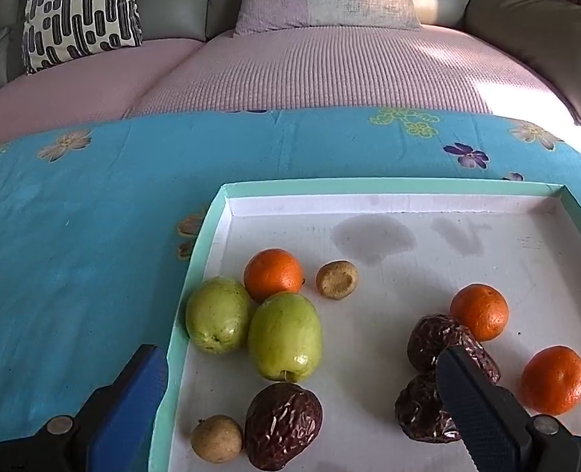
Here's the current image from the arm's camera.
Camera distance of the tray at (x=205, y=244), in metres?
0.242 metres
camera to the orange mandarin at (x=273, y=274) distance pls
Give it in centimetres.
20.9 centimetres
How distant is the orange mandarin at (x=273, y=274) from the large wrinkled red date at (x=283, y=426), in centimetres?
8.7 centimetres
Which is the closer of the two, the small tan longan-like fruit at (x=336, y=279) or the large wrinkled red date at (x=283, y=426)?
The large wrinkled red date
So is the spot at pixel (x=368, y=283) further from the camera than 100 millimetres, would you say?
Yes
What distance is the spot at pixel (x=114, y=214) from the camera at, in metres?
0.313 metres
